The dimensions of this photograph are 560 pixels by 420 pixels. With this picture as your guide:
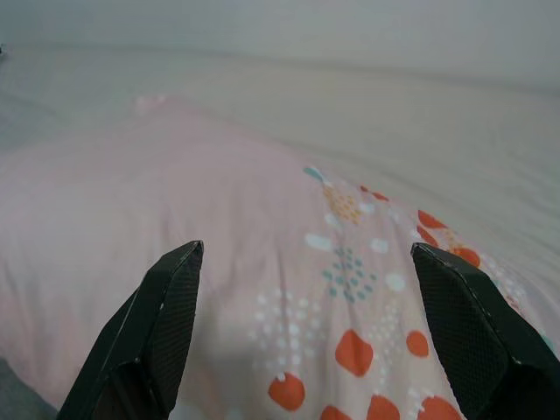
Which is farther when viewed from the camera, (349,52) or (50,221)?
(349,52)

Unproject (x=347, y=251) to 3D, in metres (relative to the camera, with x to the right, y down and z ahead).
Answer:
(0.060, 0.041, 0.320)

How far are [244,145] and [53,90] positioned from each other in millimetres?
655

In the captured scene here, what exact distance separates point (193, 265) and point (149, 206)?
6.46 inches

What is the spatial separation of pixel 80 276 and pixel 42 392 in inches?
3.51

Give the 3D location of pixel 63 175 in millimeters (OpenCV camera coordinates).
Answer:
(-152, -21, 249)

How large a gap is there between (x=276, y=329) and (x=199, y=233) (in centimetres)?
8.7

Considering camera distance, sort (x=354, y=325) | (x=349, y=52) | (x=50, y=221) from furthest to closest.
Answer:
(x=349, y=52) → (x=354, y=325) → (x=50, y=221)

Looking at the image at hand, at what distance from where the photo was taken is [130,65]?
0.836 metres

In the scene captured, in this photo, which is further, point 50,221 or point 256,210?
point 256,210

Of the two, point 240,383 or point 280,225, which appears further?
point 280,225

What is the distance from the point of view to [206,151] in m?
0.336

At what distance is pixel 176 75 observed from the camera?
2.680 feet

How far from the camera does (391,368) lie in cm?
26.3

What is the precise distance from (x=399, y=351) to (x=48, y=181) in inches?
10.99

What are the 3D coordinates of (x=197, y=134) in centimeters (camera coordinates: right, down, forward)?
(-8.4, -7.1, 35.8)

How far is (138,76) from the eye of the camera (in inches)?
31.97

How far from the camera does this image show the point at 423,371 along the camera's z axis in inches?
10.60

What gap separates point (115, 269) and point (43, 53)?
0.897 m

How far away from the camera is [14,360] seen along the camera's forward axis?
0.748 feet

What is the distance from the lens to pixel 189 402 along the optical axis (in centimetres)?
23.2

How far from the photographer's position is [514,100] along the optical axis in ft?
2.729

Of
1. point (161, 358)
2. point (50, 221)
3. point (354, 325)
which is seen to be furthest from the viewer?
point (354, 325)
